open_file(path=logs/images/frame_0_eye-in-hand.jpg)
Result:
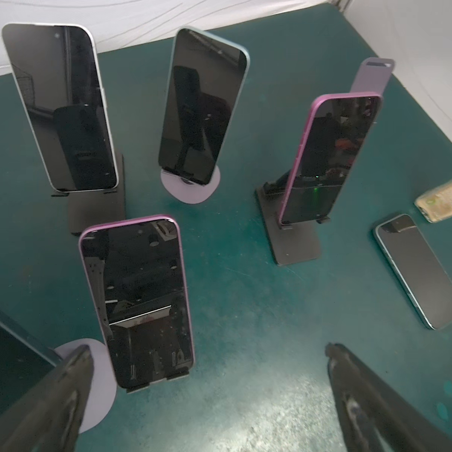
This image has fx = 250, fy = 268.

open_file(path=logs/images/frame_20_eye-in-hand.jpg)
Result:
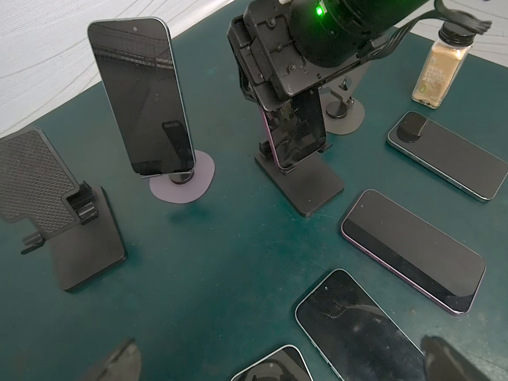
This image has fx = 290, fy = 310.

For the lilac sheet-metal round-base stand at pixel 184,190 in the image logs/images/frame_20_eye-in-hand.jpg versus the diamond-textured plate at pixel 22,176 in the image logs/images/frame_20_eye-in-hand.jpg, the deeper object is the lilac sheet-metal round-base stand.
